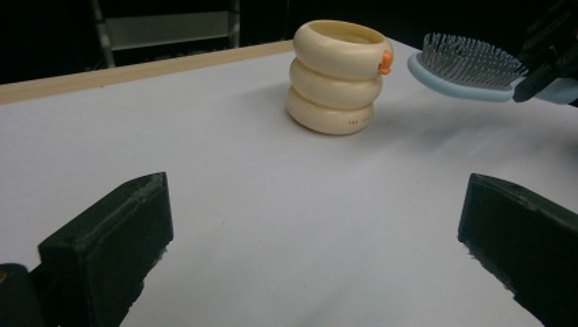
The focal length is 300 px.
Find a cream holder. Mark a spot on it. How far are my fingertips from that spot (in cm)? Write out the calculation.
Where the fingertips would meet: at (314, 183), depth: about 11.4 cm
Cream holder: at (344, 52), depth: about 27.1 cm
Ahead = object depth - fingertip depth = 27.1 - 11.4 = 15.7 cm
Right of the fingertips: about 4.1 cm
Down from the fingertips: about -11.0 cm
Distance = sqrt(ahead^2 + right^2 + down^2) = sqrt(15.7^2 + 4.1^2 + (-11.0)^2) = 19.6 cm
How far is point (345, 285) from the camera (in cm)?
19.6
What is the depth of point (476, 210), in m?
0.08
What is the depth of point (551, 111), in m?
0.47
